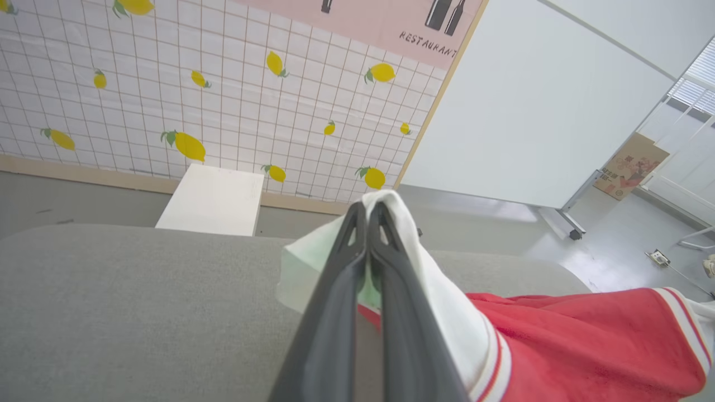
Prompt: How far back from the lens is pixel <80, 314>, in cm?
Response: approximately 28.1 cm

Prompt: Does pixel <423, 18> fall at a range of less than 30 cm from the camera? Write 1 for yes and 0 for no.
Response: 0

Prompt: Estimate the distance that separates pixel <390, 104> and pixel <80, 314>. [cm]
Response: approximately 78.6 cm

